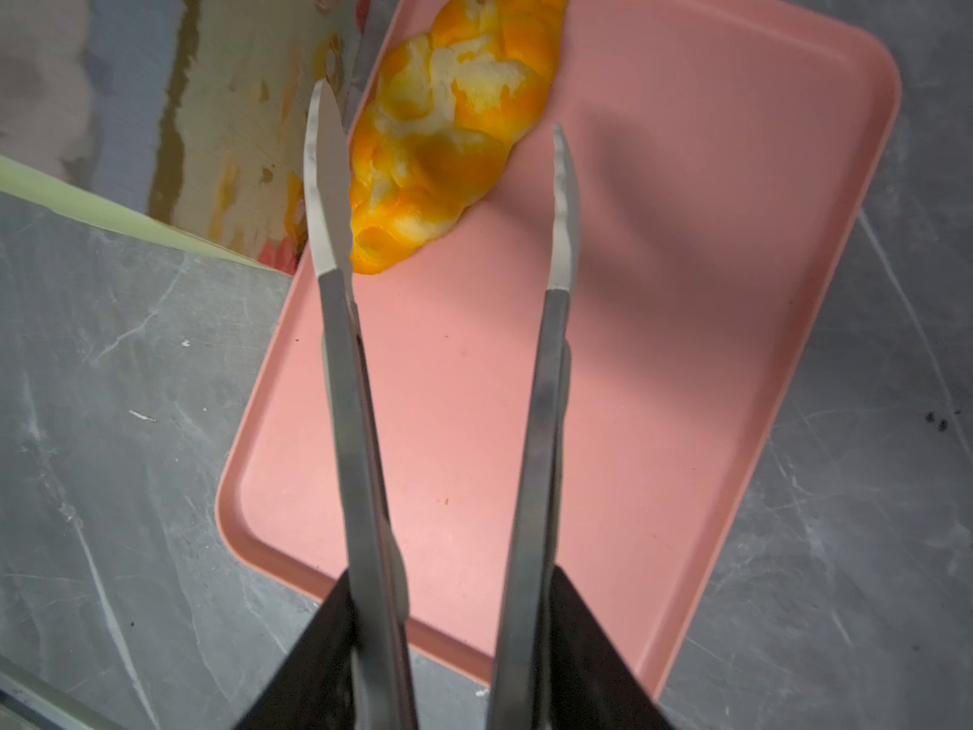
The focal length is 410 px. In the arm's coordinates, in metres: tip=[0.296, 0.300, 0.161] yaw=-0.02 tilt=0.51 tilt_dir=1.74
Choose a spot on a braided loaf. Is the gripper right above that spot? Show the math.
Braided loaf: pixel (446, 151)
Spot straight below the gripper: (471, 456)
Gap right in the image ≈ -0.010 m
Gap up in the image ≈ 0.149 m
Image right, in the arm's axes = (cos(yaw), sin(yaw)) = (cos(-0.02), sin(-0.02)) = (1.000, -0.020)
Image up, in the arm's axes = (-sin(yaw), cos(yaw)) = (0.020, 1.000)
Move = gap right × image right + gap up × image up = -0.010 × (1.000, -0.020) + 0.149 × (0.020, 1.000) = (-0.007, 0.149) m
Target = tip + move = (0.296, 0.300) + (-0.007, 0.149) = (0.289, 0.449) m
Distance to move = √((-0.007)² + 0.149²) = 0.149 m
Lined up (within 0.02 m)? 0.149 ≥ 0.02, so no
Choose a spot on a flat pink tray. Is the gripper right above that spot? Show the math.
Flat pink tray: pixel (661, 317)
Spot straight below the gripper: (471, 456)
Gap right in the image ≈ 0.107 m
Gap up in the image ≈ 0.074 m
Image right, in the arm's axes = (cos(yaw), sin(yaw)) = (cos(-0.02), sin(-0.02)) = (1.000, -0.020)
Image up, in the arm's axes = (-sin(yaw), cos(yaw)) = (0.020, 1.000)
Move = gap right × image right + gap up × image up = 0.107 × (1.000, -0.020) + 0.074 × (0.020, 1.000) = (0.108, 0.072) m
Target = tip + move = (0.296, 0.300) + (0.108, 0.072) = (0.404, 0.372) m
Distance to move = √(0.108² + 0.072²) = 0.130 m
Lined up (within 0.02 m)? 0.130 ≥ 0.02, so no
